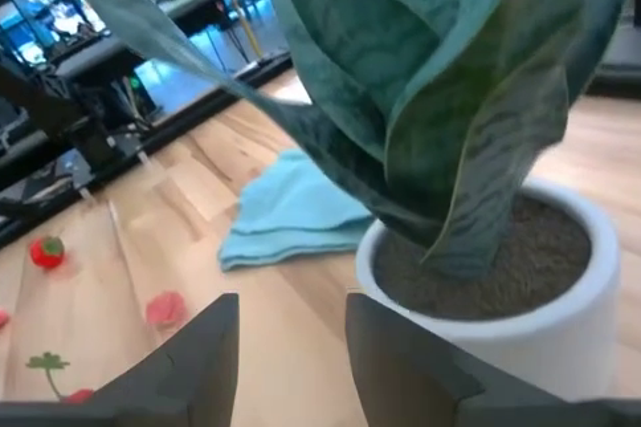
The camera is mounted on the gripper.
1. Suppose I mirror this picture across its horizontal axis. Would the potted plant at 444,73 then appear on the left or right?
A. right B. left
A.
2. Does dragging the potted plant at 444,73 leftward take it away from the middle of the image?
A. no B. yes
A.
